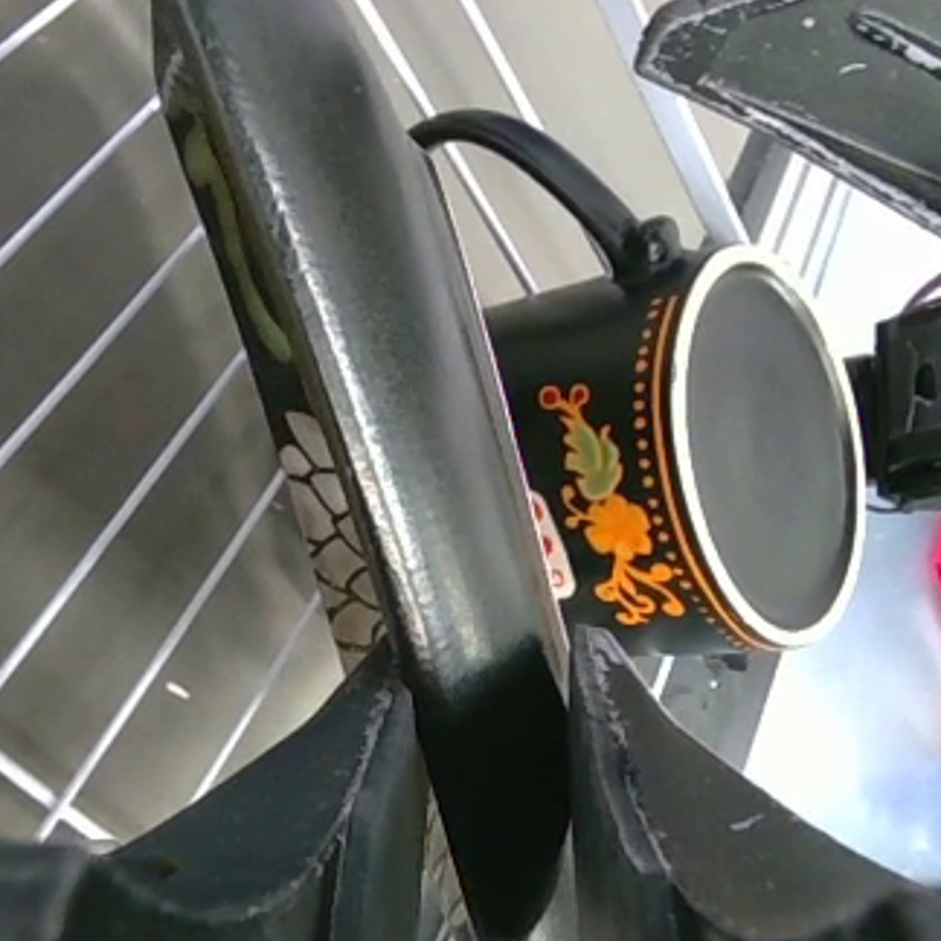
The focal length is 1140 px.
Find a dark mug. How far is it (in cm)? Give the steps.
Position in the image: (678, 390)
Endpoints: (646, 261), (739, 647)
Span in pixels = sqrt((739 - 646)^2 + (647 - 261)^2) = 397 px
True span ≈ 9.6 cm
Depth = focal length * true span / span in pixels = 1140 * 9.6 / 397 = 27.6 cm
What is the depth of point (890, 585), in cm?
72.2
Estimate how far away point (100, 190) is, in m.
0.29
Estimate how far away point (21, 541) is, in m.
0.27
